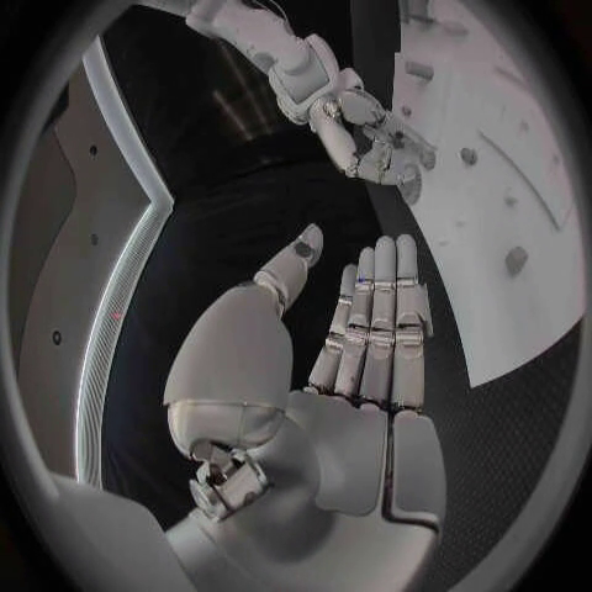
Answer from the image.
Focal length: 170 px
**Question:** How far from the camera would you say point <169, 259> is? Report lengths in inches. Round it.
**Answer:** It's 44 inches away.

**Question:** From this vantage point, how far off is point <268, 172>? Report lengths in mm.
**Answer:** Estimated at 1434 millimetres.

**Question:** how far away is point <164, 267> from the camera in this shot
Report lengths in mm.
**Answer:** About 1097 millimetres.

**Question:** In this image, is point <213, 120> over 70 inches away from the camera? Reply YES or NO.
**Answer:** NO.

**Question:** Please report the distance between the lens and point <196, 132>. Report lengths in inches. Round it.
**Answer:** 38 inches, roughly.

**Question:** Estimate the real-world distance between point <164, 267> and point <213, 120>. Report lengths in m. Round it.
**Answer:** Best guess: 1.01 metres.

